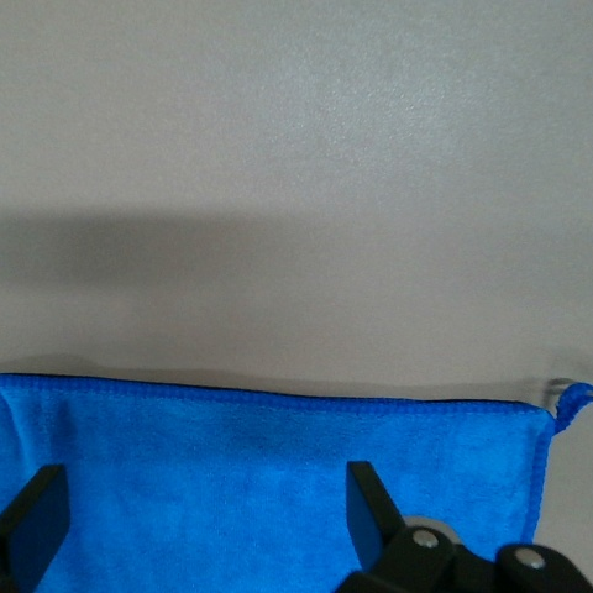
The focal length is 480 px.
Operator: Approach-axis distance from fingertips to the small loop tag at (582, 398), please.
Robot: Around 4.1 centimetres
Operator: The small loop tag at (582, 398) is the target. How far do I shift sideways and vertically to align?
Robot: Right by 16.0 centimetres and up by 1.2 centimetres
